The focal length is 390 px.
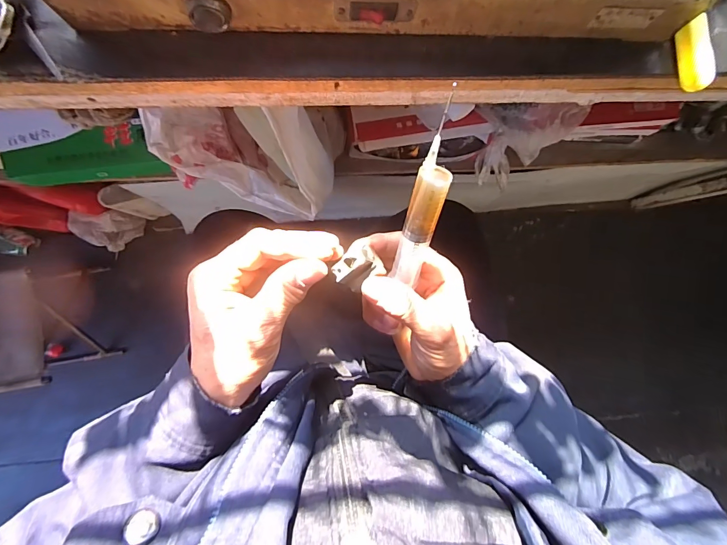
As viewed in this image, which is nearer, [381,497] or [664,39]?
[381,497]

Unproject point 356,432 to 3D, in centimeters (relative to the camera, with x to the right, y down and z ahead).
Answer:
(-0.4, 10.6, 25.9)

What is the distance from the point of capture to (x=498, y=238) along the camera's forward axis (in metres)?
1.144

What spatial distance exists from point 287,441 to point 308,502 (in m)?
0.046

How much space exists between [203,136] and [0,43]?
292 millimetres

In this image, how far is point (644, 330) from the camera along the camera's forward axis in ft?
3.696

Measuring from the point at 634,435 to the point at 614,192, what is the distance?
0.671 m

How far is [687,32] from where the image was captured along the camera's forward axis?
29.5cm

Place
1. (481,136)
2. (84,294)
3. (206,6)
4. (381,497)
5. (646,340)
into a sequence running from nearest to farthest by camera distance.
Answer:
(381,497) → (206,6) → (481,136) → (84,294) → (646,340)

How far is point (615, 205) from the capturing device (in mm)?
1148

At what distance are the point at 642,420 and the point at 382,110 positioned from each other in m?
1.106

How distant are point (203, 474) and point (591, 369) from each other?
3.954 feet

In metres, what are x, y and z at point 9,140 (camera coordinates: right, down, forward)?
(-0.488, -0.182, 0.528)

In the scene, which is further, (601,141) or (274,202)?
(601,141)

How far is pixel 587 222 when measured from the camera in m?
1.135

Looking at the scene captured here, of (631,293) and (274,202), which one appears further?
(631,293)

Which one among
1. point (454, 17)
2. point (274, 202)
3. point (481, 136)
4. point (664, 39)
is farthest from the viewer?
point (481, 136)

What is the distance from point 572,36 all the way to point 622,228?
1.062 metres

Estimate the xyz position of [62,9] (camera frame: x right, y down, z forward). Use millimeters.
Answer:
(-200, -174, 252)

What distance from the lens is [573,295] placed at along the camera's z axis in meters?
1.178

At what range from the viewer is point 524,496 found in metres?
0.228

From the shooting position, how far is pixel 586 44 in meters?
0.304

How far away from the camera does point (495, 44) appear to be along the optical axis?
30.0cm
